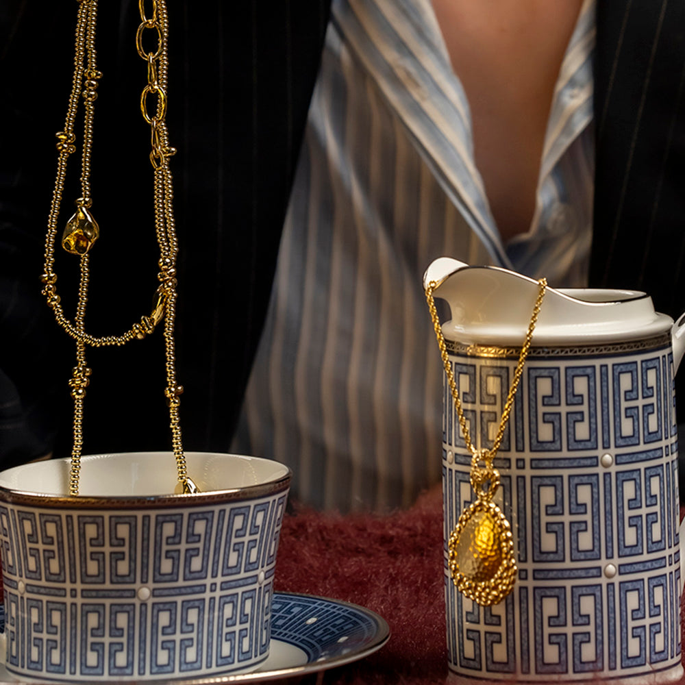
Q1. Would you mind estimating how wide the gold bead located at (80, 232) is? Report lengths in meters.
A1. Approx. 0.011 m.

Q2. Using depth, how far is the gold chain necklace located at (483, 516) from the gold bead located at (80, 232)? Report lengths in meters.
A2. Approx. 0.162 m.

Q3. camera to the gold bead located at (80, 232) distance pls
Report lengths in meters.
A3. Approx. 0.512 m.

